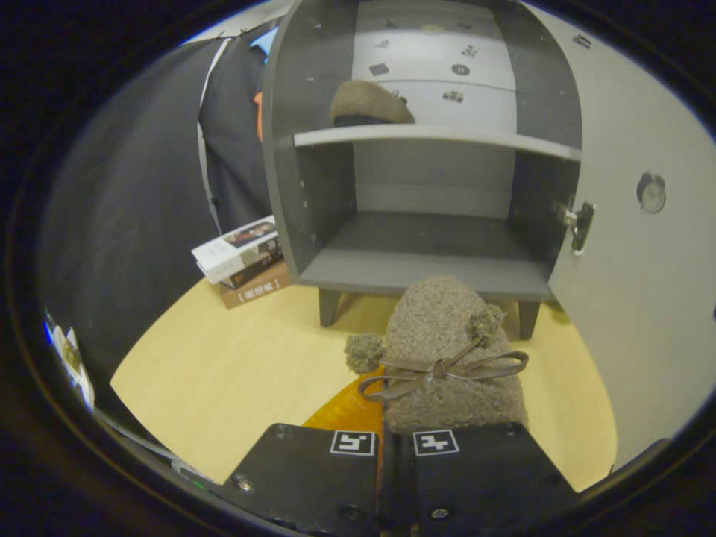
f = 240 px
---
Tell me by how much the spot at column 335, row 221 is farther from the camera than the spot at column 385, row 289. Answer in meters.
0.144 m.
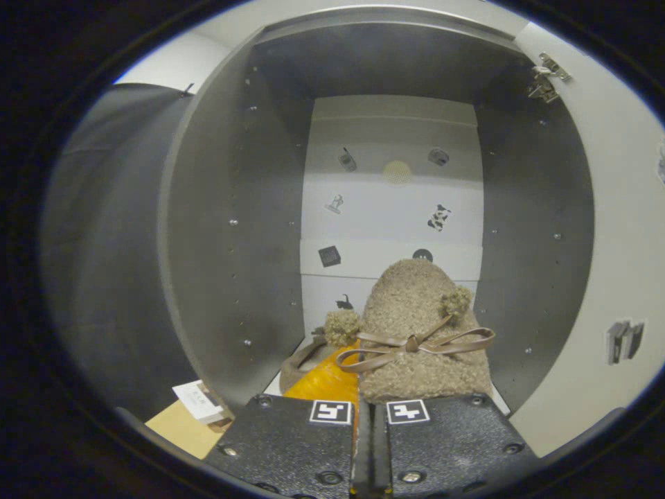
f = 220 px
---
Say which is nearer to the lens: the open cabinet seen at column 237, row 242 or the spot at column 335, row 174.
The open cabinet seen at column 237, row 242.
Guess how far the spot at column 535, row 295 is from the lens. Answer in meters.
0.184 m.
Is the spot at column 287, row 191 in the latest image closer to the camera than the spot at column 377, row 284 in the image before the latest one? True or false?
False.
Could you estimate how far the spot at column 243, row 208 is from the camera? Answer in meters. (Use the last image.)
0.254 m.
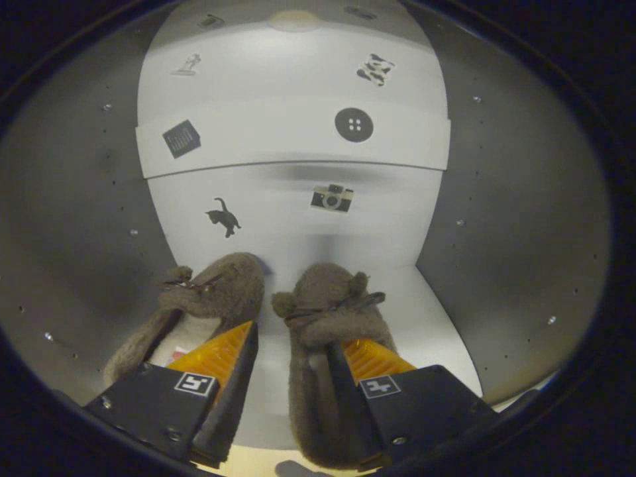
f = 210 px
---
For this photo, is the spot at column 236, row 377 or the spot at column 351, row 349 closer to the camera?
The spot at column 236, row 377.
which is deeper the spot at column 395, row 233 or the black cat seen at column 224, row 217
The spot at column 395, row 233.
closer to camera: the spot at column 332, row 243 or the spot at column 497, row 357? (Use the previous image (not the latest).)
The spot at column 497, row 357.
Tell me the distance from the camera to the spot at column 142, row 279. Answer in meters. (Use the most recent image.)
0.181 m.
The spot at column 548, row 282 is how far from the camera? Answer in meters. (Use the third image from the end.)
0.248 m.
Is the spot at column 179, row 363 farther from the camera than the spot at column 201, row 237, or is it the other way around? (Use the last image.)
The spot at column 201, row 237.
